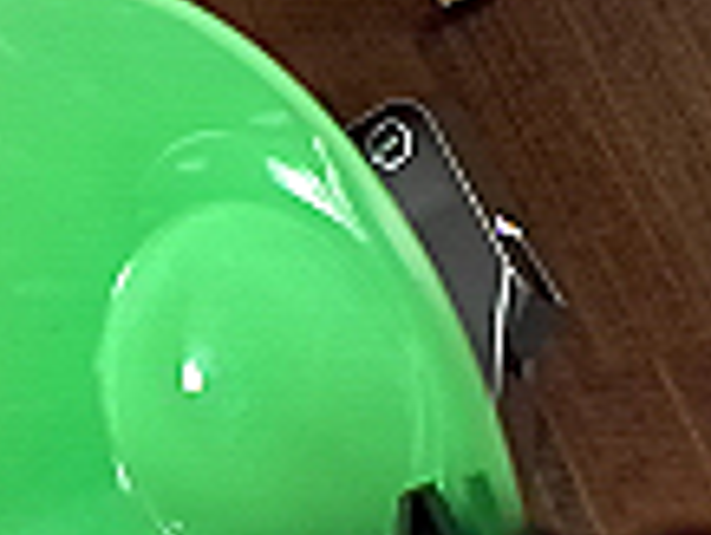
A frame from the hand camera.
Q1. Find the depth of the spot at 538,283.
A1. 67.0 centimeters.

Q2. Who's farther from the camera here, the spot at 505,238 or the spot at 577,172?
A2. The spot at 577,172.

Q3. How far off is the spot at 277,16 from whoever took this picture?
A3. 103.5 centimeters.

